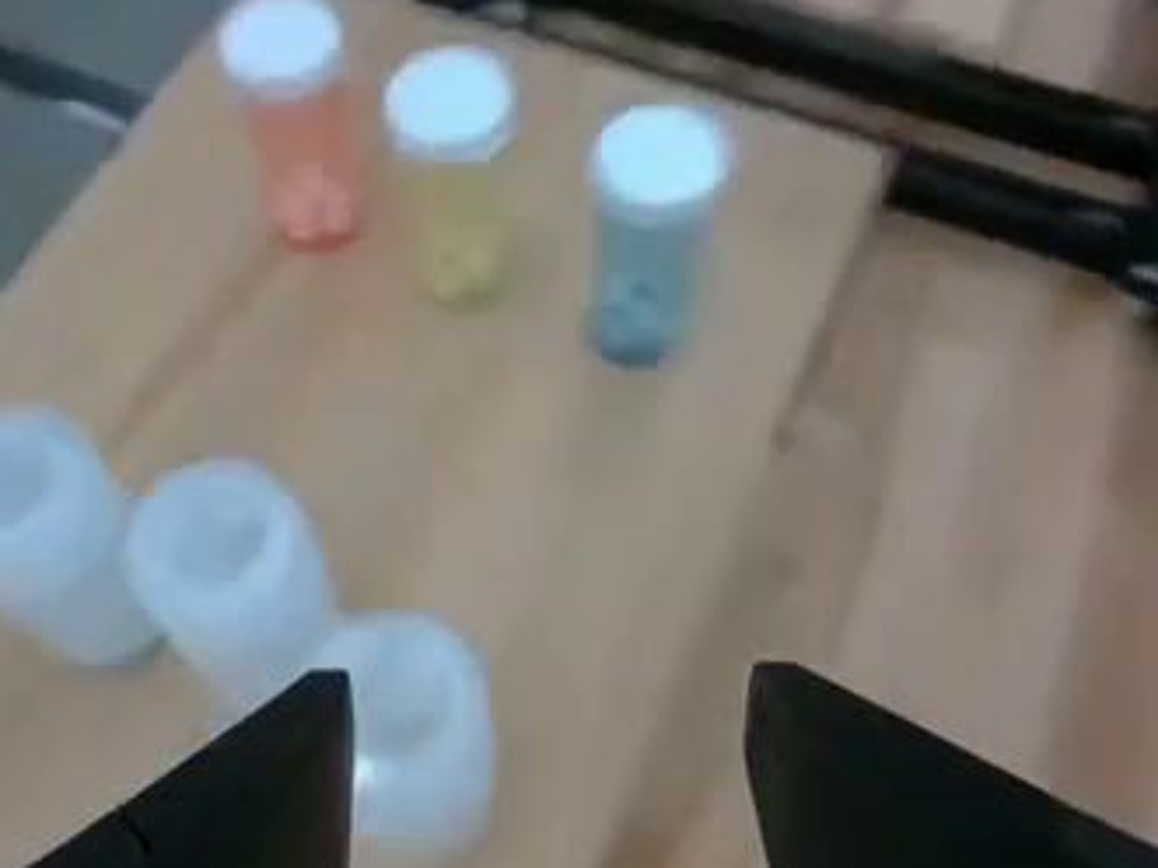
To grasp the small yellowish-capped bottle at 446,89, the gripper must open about 2.2 centimetres.
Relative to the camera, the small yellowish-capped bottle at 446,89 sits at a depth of 23.5 centimetres.
